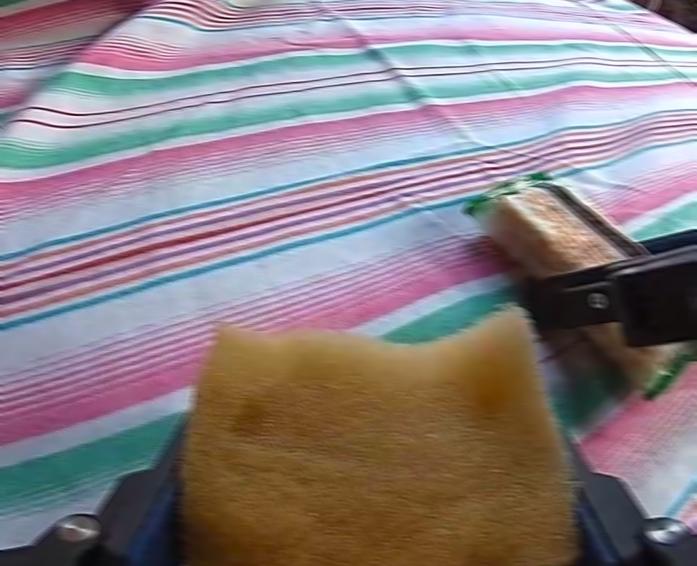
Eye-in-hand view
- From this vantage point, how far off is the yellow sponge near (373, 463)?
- about 9.9 cm
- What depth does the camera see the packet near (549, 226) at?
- about 19.1 cm
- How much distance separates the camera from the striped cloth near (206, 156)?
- about 21.4 cm
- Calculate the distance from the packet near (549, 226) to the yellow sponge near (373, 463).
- about 12.8 cm
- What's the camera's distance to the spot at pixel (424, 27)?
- about 34.5 cm
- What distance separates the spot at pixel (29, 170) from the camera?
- about 18.7 cm
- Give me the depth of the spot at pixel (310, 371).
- about 11.1 cm
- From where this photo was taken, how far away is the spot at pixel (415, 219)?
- about 21.1 cm
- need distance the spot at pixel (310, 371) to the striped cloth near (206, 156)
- about 13.5 cm
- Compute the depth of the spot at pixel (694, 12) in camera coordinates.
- about 132.2 cm
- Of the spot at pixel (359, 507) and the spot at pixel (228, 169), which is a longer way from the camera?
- the spot at pixel (228, 169)
